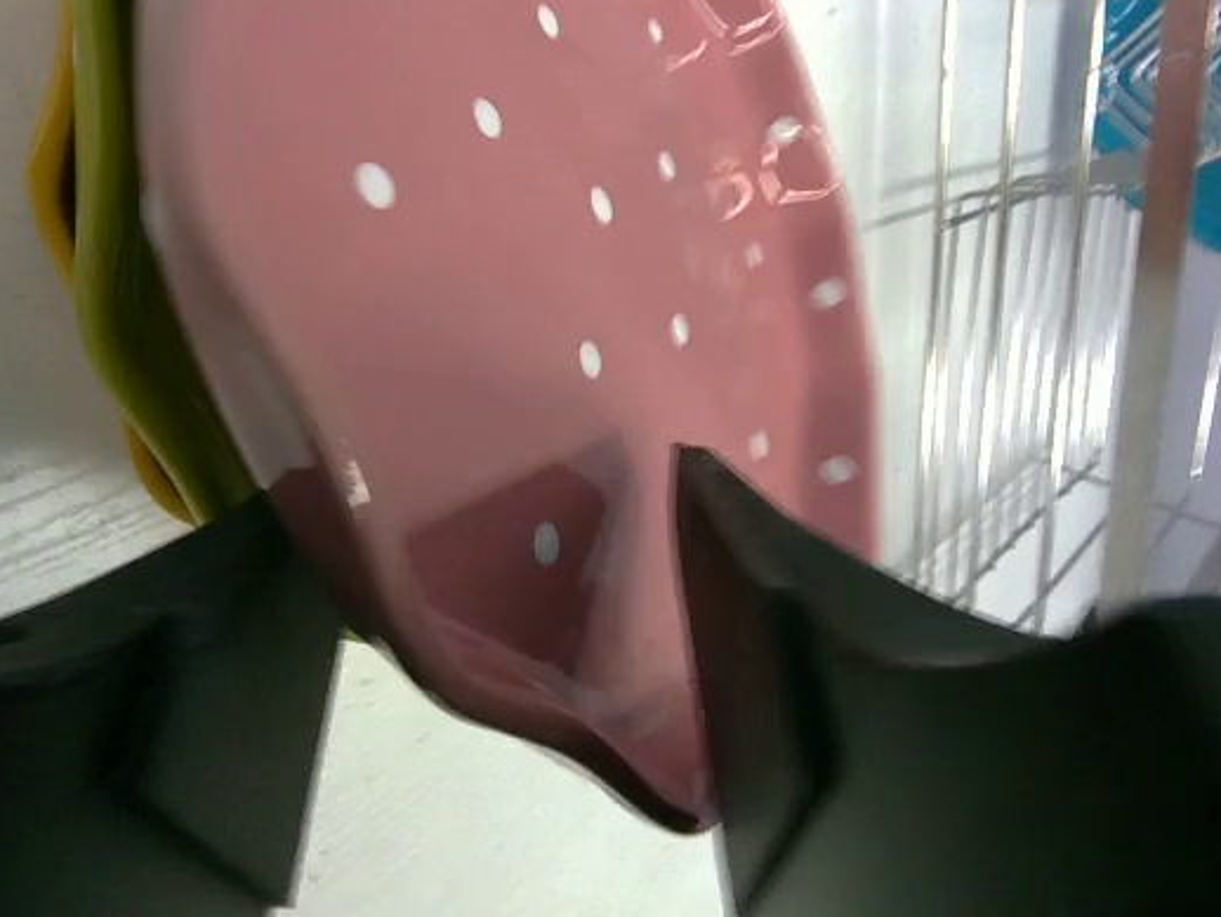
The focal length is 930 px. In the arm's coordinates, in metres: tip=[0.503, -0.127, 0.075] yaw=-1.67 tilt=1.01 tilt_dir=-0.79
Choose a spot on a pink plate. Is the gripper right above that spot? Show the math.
Pink plate: pixel (500, 208)
Where the gripper would land: (514, 465)
Gap right in the picture: about 0.003 m
Gap up in the picture: about 0.040 m
Picture right, in the arm's axes = (cos(yaw), sin(yaw)) = (cos(-1.67), sin(-1.67)) = (-0.099, -0.995)
Picture up, in the arm's axes = (-sin(yaw), cos(yaw)) = (0.995, -0.099)
Move = gap right * picture right + gap up * picture up = 0.003 * (-0.099, -0.995) + 0.040 * (0.995, -0.099) = (0.040, -0.007) m
Goal = tip + move = (0.503, -0.127) + (0.040, -0.007) = (0.543, -0.134) m
Distance to move = sqrt(0.040^2 + (-0.007)^2) = 0.041 m
Lined up (within 0.02 m)? 0.041 >= 0.02, so no
